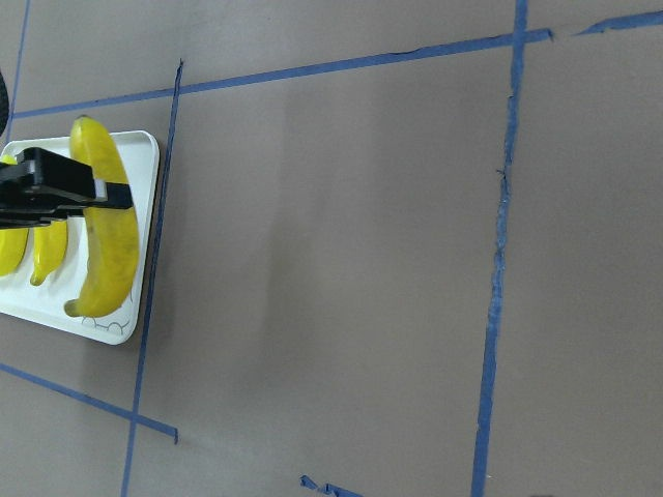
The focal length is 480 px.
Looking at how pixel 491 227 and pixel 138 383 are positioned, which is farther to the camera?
pixel 138 383

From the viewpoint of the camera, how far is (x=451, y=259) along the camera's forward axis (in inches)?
15.58

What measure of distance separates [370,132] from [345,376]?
226 mm

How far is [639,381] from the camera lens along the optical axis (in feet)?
1.057

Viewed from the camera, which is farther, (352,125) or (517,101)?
(352,125)

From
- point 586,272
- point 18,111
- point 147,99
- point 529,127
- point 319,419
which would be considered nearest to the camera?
point 586,272

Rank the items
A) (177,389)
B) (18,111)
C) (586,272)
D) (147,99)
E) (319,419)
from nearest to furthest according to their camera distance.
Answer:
1. (586,272)
2. (319,419)
3. (177,389)
4. (147,99)
5. (18,111)

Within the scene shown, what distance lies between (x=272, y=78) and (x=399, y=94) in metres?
0.154

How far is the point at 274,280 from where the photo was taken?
0.486 metres

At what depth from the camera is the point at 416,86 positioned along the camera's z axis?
0.427 m

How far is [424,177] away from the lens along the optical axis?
415 mm

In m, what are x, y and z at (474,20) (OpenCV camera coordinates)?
(0.121, -0.193, 0.406)

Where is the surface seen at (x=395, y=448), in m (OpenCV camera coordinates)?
(0.052, 0.170, 0.403)

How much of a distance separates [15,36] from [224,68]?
521 millimetres

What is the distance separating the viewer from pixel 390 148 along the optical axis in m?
0.434

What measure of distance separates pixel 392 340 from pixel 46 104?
0.668 metres

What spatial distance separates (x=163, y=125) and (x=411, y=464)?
476mm

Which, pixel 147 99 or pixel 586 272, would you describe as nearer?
pixel 586 272

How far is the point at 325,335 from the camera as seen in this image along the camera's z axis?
448 millimetres

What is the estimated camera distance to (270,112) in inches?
20.13

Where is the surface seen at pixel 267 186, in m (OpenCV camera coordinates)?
(-0.068, -0.063, 0.502)

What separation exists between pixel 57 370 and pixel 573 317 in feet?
2.098

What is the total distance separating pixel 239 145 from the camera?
1.735 ft
